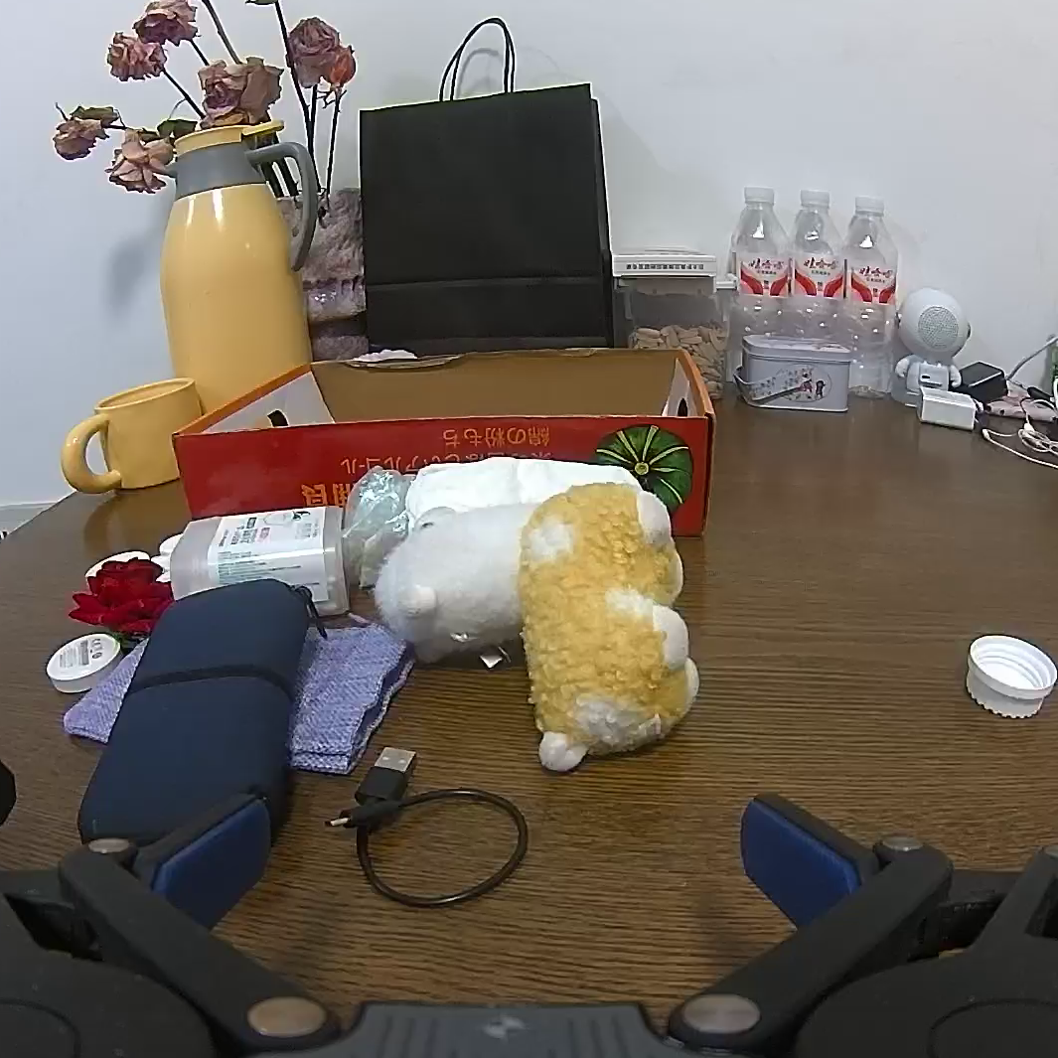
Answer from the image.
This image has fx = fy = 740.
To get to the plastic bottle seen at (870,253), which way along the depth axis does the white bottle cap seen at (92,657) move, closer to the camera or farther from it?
Farther.

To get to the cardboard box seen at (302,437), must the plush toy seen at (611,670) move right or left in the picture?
Left.

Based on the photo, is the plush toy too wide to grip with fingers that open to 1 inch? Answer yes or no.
Yes.

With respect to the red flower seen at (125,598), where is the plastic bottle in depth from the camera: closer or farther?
Farther.

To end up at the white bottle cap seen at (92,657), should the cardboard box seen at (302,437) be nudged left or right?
Left.

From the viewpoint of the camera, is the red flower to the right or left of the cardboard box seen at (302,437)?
Left.

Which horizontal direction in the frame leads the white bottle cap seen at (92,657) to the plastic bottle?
Right.

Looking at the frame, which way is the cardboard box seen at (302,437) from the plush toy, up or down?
Up.

